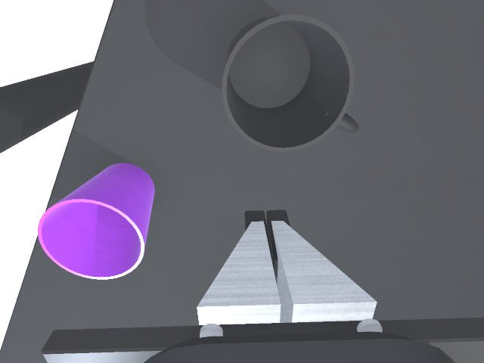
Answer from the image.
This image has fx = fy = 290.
Question: Can you tell me the distance from the gripper's fingers to the cup at (100, 228)?
Options: 26.5 centimeters | 40.0 centimeters
Answer: 26.5 centimeters

Question: Would the spot at (448, 77) remain out ahead of the end effector after it moves 30 centimeters forward?
Options: Yes | No
Answer: No

Question: How big a vertical shift, in the end effector's frame, aims the gripper at the spot at (448, 77)?
Options: up: 2.6 centimeters | down: 2.6 centimeters
Answer: up: 2.6 centimeters

Question: How far do the fingertips need to slide left or right to match up with the spot at (448, 77)?
Options: right: 20.6 centimeters | left: 20.6 centimeters
Answer: right: 20.6 centimeters

Question: Teleop check — nudging the hand 41 centimeters forward, would it still be short of the spot at (85, 122)?
Options: No | Yes
Answer: No

Question: Tell me how much farther the gripper must advance to line up with the spot at (457, 206).
Options: 11.0 centimeters | 21.5 centimeters | 42.3 centimeters
Answer: 21.5 centimeters

Question: Whether the spot at (85, 122) is to the gripper's right.
Options: No | Yes
Answer: No

Question: How far left or right should I steer the arm to line up with the spot at (457, 206)?
Options: left: 27.2 centimeters | right: 27.2 centimeters
Answer: right: 27.2 centimeters

